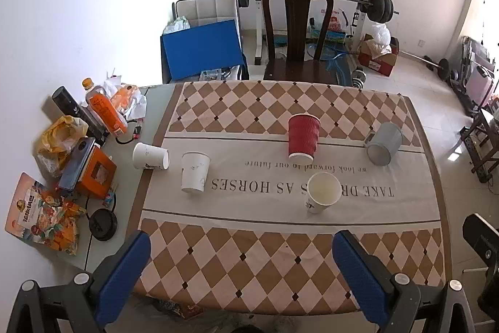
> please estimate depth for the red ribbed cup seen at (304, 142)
~20.4 inches
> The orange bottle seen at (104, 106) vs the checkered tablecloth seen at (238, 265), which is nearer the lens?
the checkered tablecloth
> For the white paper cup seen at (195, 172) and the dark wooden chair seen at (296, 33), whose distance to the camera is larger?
the dark wooden chair
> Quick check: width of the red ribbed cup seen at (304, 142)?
~3.1 inches
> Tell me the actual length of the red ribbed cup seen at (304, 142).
~5.1 inches
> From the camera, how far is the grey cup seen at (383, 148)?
~19.0 inches
